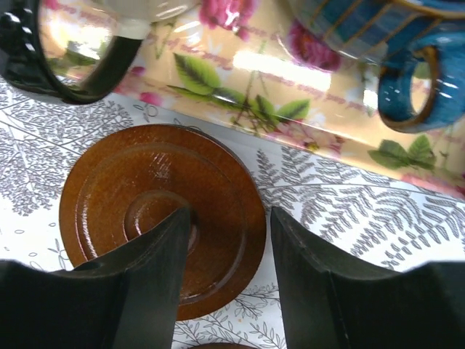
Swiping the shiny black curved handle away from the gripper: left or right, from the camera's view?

left

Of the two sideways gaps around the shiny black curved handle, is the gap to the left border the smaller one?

yes

